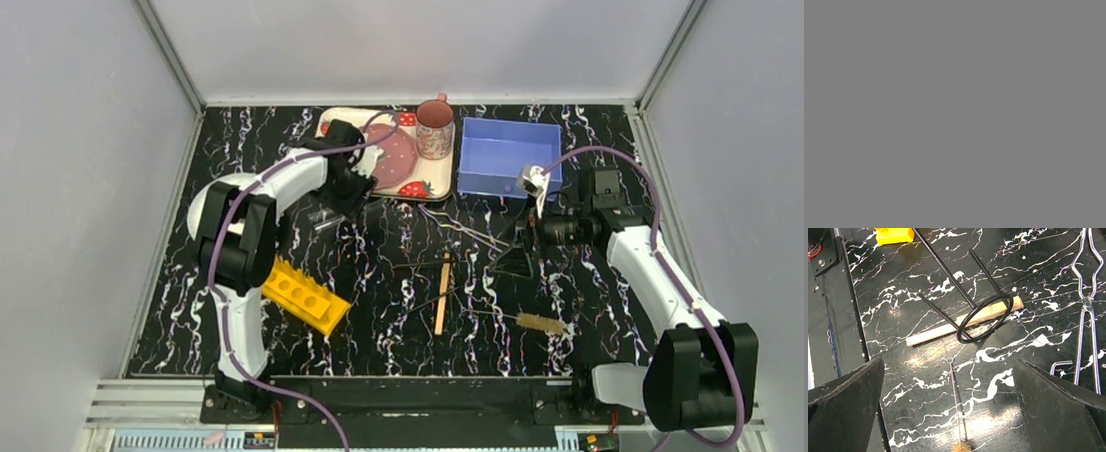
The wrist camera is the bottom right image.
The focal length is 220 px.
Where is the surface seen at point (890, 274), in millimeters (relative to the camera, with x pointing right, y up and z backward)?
(-120, 117, -395)

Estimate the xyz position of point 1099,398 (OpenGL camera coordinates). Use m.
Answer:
(0.052, -0.021, -0.082)

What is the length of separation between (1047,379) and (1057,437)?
0.024 meters

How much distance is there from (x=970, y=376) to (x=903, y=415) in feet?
0.385

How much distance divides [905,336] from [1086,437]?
12.26 inches

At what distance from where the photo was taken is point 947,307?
1.114 ft

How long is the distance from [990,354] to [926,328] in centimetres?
10.8

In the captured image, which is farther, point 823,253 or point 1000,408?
point 823,253

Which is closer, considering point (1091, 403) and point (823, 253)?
point (1091, 403)

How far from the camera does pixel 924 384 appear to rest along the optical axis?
32.5 centimetres

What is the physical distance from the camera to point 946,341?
0.328 metres

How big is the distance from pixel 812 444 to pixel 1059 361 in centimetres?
26.1

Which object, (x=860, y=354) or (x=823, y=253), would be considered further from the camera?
(x=823, y=253)

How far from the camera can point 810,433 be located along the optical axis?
71mm

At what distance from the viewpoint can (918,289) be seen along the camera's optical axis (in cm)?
36.6

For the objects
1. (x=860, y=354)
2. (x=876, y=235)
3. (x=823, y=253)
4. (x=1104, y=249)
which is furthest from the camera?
(x=823, y=253)

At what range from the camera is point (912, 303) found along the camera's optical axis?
363 mm

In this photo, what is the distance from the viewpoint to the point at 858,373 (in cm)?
11.2

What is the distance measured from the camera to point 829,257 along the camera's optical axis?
0.454 m

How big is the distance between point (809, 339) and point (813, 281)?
130 mm

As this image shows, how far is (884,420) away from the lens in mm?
337

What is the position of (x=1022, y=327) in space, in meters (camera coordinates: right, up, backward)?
(0.085, 0.016, -0.293)

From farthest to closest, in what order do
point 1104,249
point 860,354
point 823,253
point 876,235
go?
point 823,253 → point 876,235 → point 860,354 → point 1104,249
